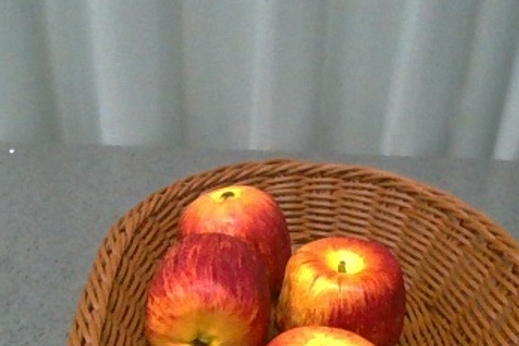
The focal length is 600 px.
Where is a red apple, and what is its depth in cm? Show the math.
Location: (343, 283)
Edges: (284, 275), (404, 301)
Size in the image = sqrt((404 - 284)**2 + (301 - 275)**2) = 123 px
Real size ~ 6.2 cm
Depth = focal length * real size / size in the image = 600 * 6.2 / 123 = 30.2 cm
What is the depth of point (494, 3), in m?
0.574
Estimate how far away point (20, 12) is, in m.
0.596
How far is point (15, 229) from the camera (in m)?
0.478
